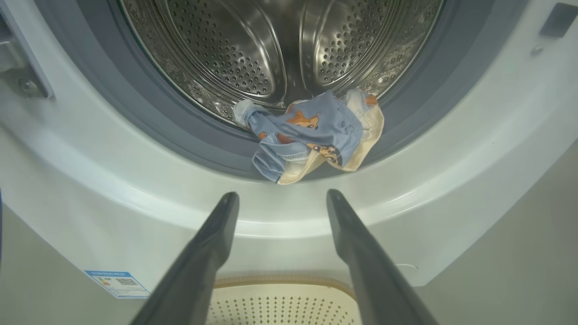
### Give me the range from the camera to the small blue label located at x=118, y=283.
About 32.7 cm.

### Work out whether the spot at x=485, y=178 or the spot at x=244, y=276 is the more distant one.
The spot at x=244, y=276.

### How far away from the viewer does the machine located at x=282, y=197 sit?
About 25.6 cm.

